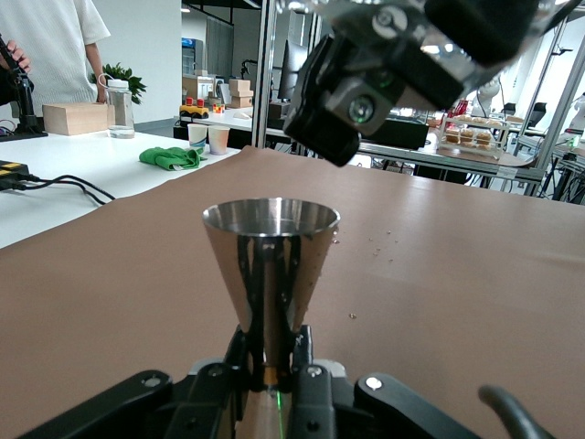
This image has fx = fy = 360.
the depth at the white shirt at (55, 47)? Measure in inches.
Approx. 59.0 inches
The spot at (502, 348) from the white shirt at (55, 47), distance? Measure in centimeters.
Approx. 189.7 centimeters
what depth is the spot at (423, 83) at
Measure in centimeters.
Approx. 16.8 centimeters
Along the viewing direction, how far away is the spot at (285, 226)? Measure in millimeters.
Approx. 147 millimeters
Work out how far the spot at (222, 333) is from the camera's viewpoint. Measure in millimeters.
Approx. 376 millimeters
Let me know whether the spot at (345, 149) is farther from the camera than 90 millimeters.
Yes
